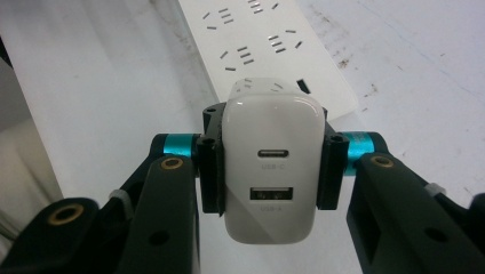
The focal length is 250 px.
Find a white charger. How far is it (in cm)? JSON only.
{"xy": [273, 117], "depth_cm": 8.3}
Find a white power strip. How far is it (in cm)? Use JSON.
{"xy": [256, 39], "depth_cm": 18.7}
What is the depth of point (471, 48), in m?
0.208
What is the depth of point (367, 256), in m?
0.068
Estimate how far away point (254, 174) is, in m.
0.089
